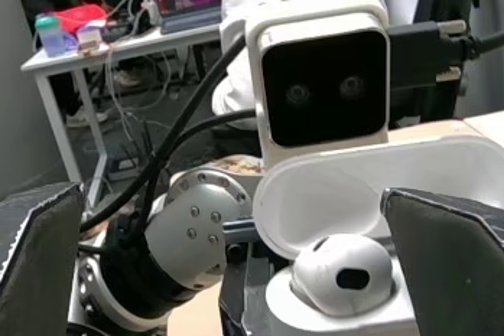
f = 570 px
The earbud seen at column 341, row 274 is at a depth of thirteen centimetres.
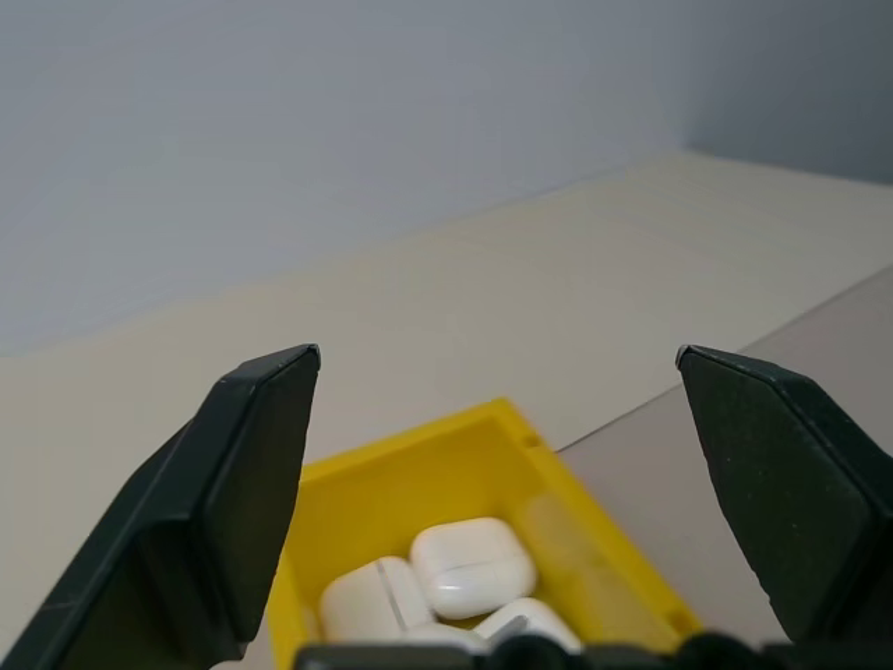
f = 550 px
The yellow bin seen at column 479, row 461 is at a depth of twenty-five centimetres.
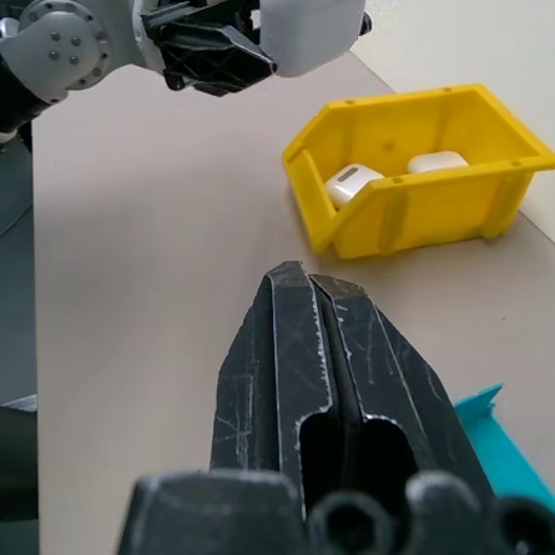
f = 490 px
The yellow bin seen at column 404, row 211 is at a depth of thirty-five centimetres.
